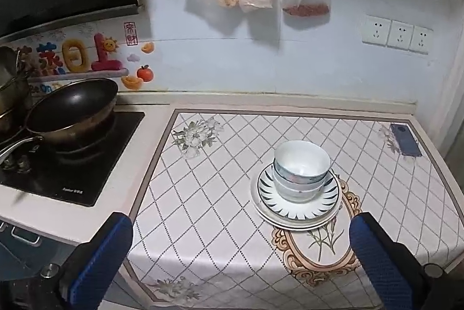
**Question:** Suppose the right side of the image were blacked out. Would the wok be hidden?
**Answer:** No

**Question:** If only the left half of the picture were blacked out, would the wok be mostly blacked out too?
**Answer:** Yes

